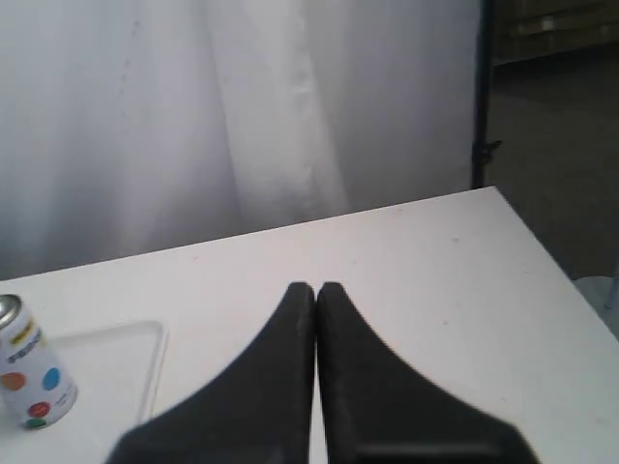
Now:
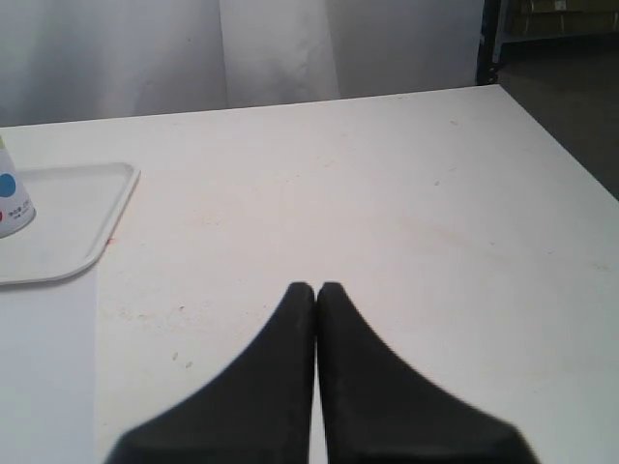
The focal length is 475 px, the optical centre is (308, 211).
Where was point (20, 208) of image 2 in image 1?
[65, 394]
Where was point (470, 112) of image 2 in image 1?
[469, 224]
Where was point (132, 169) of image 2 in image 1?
[161, 327]
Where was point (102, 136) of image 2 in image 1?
[127, 281]
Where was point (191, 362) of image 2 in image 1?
out of view
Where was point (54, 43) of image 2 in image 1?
[72, 184]
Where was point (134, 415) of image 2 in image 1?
out of view
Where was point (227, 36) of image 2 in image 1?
[233, 160]
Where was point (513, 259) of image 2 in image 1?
[527, 419]
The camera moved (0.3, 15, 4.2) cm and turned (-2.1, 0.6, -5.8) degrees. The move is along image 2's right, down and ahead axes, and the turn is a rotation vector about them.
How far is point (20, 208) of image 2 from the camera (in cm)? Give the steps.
In image 1: (65, 394)
Lens distortion: small
Without the rotation = (65, 394) rotated by (2.1, -0.6, 5.8) degrees = (45, 350)
Disparity in y = 350 − 208 = 142 px
Pixels from centre = 350 − 211 = 139 px
Depth = (focal length × move down − pixels from centre × move ahead) ÷ disparity = (475 × 15 − 139 × 4.2) ÷ 142 = (7125 − 583.8) ÷ 142 = 6541.2 ÷ 142 = 46.1 cm
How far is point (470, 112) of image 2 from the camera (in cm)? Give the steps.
In image 1: (469, 224)
Lens distortion: small
Without the rotation = (469, 224) rotated by (2.1, -0.6, 5.8) degrees = (462, 222)
Disparity in y = 222 − 112 = 110 px
Pixels from centre = 222 − 211 = 11 px
Depth = (focal length × move down − pixels from centre × move ahead) ÷ disparity = (475 × 15 − 11 × 4.2) ÷ 110 = (7125 − 46.2) ÷ 110 = 7078.8 ÷ 110 = 64.4 cm
